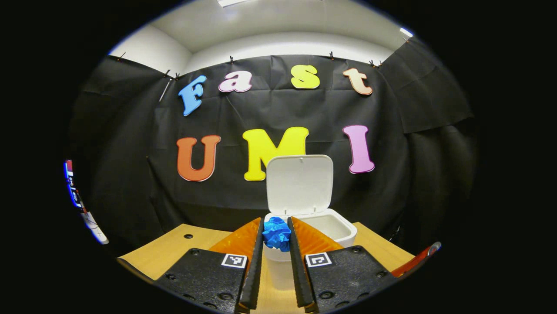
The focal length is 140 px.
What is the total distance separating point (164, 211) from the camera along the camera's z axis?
609 mm

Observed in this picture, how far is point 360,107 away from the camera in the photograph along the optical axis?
2.209 ft

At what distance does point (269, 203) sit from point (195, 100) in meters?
0.81

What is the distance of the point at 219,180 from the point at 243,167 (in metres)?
0.15

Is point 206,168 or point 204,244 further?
point 206,168

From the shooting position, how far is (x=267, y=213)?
2.106 ft

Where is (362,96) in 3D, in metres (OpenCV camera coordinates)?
(0.543, -0.465, 0.675)

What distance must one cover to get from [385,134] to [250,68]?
39.07 inches

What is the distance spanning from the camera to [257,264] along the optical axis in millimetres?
63

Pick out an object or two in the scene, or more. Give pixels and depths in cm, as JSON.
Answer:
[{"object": "white bin", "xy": [337, 229], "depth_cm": 27.5}, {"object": "blue crumpled paper", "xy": [276, 236], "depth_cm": 10.6}]

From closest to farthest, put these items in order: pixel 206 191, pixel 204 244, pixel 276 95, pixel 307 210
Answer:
pixel 307 210 → pixel 204 244 → pixel 206 191 → pixel 276 95

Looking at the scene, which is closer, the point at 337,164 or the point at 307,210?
the point at 307,210

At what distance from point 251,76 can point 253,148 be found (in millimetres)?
544

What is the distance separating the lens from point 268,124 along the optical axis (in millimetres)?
692

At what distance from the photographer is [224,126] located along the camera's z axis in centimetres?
68.7

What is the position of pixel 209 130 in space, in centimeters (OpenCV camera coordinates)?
(-36.7, -18.7, 67.8)

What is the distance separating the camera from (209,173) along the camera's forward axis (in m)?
0.65

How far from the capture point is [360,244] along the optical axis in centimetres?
42.7
